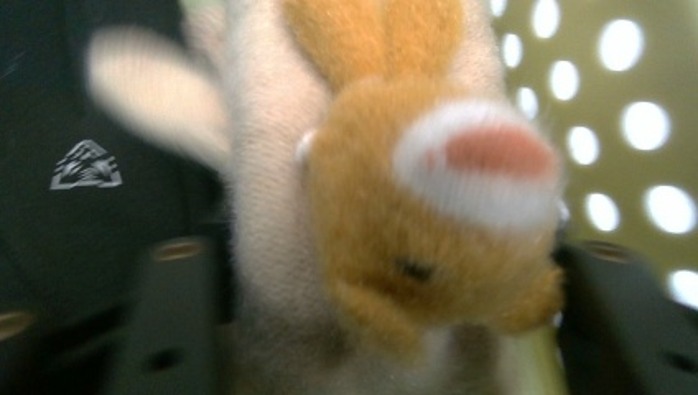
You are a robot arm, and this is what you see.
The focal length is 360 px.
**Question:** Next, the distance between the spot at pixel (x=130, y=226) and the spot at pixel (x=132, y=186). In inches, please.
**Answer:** approx. 0.4 inches

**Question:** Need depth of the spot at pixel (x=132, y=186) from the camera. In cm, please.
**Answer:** approx. 10.2 centimeters

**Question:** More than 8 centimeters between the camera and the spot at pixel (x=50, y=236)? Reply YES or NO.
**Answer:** YES

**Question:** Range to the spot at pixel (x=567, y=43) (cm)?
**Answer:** approx. 7.9 centimeters

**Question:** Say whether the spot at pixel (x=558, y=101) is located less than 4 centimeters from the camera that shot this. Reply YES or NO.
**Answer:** NO

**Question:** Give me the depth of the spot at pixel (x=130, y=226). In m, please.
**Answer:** approx. 0.100 meters

